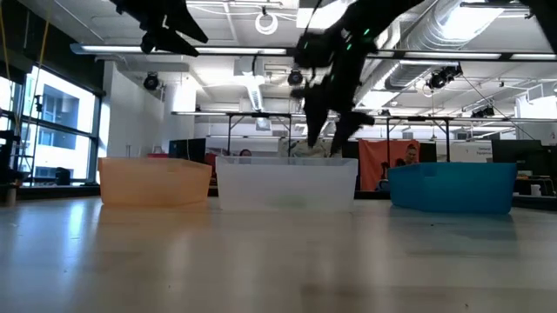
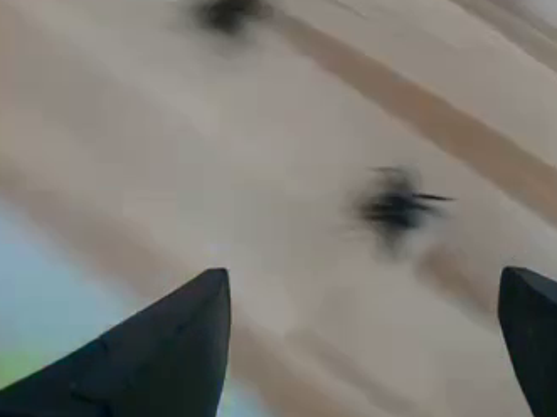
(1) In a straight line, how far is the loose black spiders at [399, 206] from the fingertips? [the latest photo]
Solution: 9.7 centimeters, roughly.
